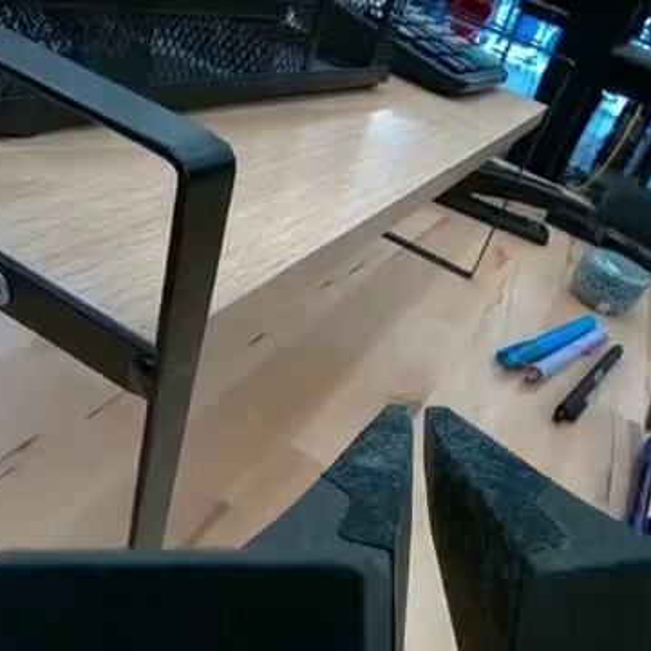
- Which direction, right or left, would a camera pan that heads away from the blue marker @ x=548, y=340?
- Left
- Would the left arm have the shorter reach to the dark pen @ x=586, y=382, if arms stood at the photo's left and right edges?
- No
